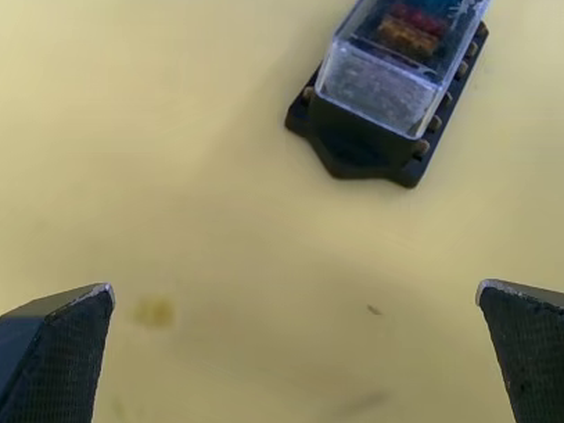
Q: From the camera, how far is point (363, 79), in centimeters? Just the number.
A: 17.9
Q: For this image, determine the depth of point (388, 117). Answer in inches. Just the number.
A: 7.1
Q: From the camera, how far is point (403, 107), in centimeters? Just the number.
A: 17.8
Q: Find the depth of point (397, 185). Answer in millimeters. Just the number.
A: 196
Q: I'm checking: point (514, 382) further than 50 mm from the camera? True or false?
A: true
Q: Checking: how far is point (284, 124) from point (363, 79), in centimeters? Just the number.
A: 3.6
